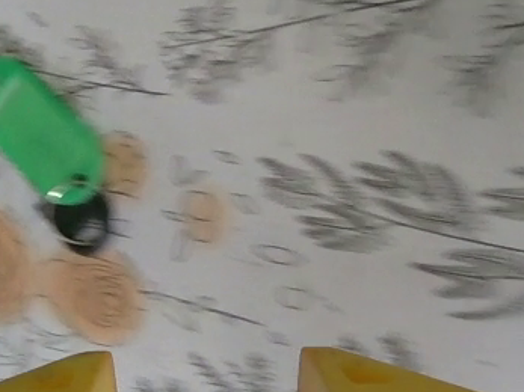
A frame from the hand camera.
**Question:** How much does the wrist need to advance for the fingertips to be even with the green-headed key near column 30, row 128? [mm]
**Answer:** 78 mm ahead.

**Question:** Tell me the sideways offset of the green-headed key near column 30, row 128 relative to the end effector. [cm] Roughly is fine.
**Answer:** Something like 5 cm to the left.

